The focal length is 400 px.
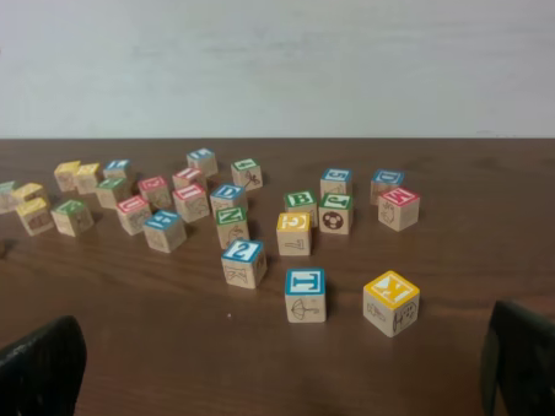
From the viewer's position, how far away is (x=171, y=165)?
0.594m

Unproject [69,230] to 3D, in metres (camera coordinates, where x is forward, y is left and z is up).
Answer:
(0.451, 0.237, -0.025)

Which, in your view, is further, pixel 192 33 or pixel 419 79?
pixel 192 33

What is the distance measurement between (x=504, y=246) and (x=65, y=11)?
693 mm

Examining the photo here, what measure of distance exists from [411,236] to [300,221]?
0.370 feet

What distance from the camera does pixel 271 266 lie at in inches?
14.86

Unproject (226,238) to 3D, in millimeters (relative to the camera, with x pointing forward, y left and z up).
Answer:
(399, 51, -30)

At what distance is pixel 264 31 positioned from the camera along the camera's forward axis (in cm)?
56.3

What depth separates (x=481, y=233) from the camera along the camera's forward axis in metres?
0.388

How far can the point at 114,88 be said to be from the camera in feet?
2.198

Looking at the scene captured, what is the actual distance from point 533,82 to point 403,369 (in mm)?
449

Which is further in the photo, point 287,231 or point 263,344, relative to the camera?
point 287,231

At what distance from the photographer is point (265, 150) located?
1.996 ft

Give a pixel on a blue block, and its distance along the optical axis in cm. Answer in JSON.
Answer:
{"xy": [306, 288], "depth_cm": 30.5}

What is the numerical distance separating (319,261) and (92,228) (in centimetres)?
27.3

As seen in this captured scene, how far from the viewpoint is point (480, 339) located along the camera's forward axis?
11.30 inches

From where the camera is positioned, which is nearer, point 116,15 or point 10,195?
point 10,195

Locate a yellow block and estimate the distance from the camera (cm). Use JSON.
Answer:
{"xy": [391, 302], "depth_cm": 28.6}

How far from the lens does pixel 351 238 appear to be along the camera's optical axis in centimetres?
40.2
